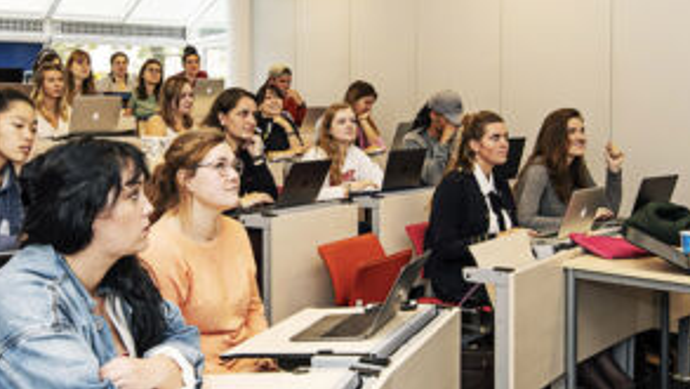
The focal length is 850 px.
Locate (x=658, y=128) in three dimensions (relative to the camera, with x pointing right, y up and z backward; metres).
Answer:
(1.91, 0.41, -5.49)

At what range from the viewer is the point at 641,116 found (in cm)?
558

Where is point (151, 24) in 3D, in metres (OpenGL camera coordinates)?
(-2.67, 2.34, -11.44)

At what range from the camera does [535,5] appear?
6.20 metres

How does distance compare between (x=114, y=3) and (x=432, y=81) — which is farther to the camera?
(x=114, y=3)

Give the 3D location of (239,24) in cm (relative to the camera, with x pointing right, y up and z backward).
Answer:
(-120, 191, -946)

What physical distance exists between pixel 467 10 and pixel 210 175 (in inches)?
185

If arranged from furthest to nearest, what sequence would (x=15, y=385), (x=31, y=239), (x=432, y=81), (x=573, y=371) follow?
(x=432, y=81) > (x=573, y=371) > (x=31, y=239) > (x=15, y=385)

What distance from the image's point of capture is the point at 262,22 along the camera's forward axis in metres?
9.35

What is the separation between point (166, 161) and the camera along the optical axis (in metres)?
2.53

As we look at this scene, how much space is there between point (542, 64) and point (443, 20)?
1097mm

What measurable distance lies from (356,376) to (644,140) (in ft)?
14.1

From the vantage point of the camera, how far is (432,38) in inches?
279

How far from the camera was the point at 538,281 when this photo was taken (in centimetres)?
306

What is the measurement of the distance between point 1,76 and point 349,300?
14.6 feet

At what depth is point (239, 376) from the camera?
1.81 meters

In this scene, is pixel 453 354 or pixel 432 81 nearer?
pixel 453 354

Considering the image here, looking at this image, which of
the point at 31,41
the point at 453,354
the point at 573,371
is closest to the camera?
the point at 453,354

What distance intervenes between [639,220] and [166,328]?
2.14m

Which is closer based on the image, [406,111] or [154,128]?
[154,128]

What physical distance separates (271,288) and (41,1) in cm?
796

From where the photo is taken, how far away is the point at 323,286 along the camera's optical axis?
393 centimetres

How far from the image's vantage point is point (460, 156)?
157 inches
